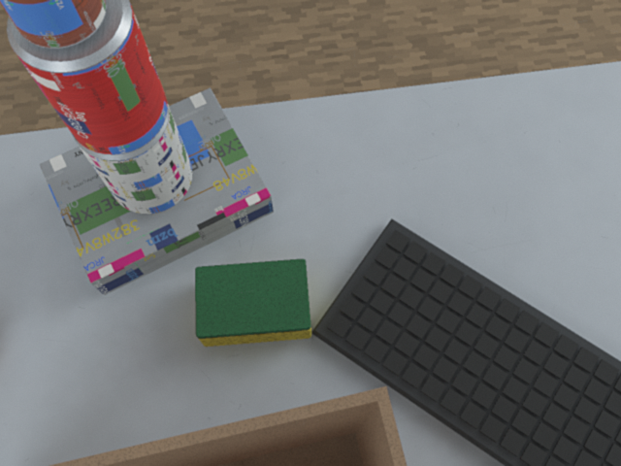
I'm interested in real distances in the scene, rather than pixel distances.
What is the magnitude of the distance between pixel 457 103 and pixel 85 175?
370mm

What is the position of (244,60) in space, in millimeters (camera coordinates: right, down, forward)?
(-160, -415, 1581)

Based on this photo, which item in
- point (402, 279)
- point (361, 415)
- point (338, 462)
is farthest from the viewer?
point (402, 279)

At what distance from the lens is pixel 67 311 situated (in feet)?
1.95

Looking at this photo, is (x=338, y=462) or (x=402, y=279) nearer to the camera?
(x=338, y=462)

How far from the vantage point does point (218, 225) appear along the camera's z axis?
59.0cm

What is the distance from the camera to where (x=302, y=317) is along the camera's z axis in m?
0.55

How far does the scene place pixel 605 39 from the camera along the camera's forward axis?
159.5 cm

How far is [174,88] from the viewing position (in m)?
1.55

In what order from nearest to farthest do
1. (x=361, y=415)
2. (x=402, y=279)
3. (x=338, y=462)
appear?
1. (x=361, y=415)
2. (x=338, y=462)
3. (x=402, y=279)

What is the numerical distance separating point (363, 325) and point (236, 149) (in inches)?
7.80

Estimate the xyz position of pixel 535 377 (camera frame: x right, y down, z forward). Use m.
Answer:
(0.191, 0.123, 0.554)

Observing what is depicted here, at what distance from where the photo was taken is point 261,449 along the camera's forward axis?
47.9 centimetres

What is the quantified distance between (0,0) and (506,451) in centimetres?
47.9

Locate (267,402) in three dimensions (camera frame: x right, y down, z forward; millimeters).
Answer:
(-37, 145, 563)

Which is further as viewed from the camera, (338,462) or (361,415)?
(338,462)

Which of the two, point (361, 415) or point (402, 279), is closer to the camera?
point (361, 415)

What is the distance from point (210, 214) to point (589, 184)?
1.200 feet

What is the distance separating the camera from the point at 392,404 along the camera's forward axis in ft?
1.84

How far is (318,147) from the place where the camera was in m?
0.65

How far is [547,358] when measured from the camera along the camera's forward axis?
1.836ft

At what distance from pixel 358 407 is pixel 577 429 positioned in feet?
0.90

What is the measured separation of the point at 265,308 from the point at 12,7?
29.8cm
